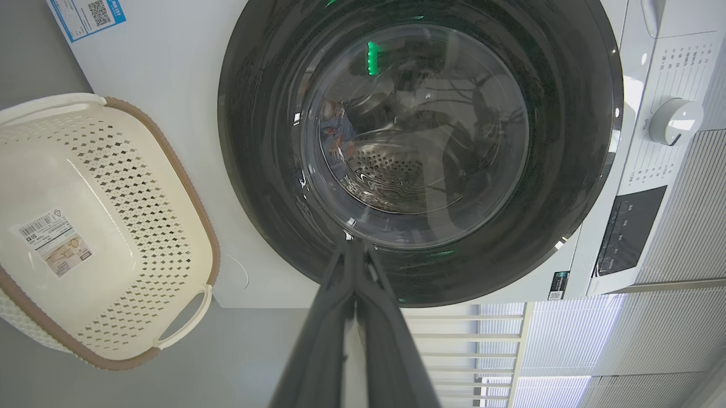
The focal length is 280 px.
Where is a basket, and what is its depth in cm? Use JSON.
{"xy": [109, 248], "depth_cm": 40.3}
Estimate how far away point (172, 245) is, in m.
0.436
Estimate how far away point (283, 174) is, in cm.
36.6
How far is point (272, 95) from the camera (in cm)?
32.0
